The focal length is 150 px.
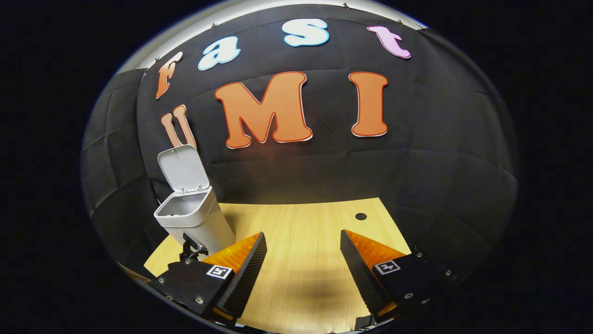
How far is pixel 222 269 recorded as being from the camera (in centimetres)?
6.4

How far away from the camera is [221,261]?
8.0 centimetres

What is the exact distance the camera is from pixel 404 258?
62mm

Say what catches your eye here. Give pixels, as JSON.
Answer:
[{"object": "table", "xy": [301, 222]}, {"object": "bin", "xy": [197, 222]}]

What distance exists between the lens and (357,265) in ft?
0.270

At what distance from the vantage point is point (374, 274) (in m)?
0.059

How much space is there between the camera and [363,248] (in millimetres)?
95

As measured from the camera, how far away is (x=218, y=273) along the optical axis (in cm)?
5.9
